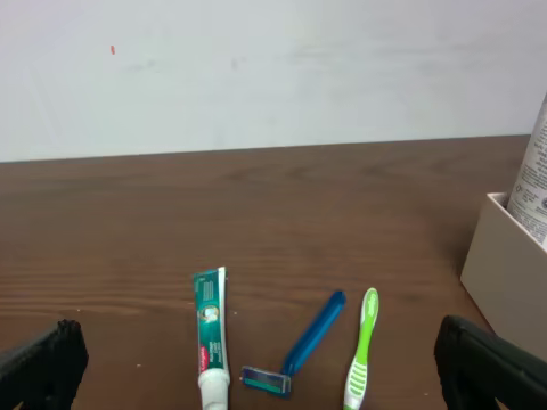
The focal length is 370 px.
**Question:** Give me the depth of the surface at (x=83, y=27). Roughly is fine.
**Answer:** 50 cm

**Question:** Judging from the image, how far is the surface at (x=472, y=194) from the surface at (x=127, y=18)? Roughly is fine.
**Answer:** 51 cm

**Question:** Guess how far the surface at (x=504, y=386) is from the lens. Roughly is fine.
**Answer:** 7 cm

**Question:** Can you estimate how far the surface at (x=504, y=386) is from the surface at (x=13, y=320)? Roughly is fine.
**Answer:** 37 cm

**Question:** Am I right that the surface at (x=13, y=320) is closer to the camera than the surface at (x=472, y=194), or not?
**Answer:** yes

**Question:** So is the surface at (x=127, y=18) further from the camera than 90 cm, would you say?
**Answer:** no

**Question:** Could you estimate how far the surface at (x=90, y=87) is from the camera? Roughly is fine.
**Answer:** 54 cm

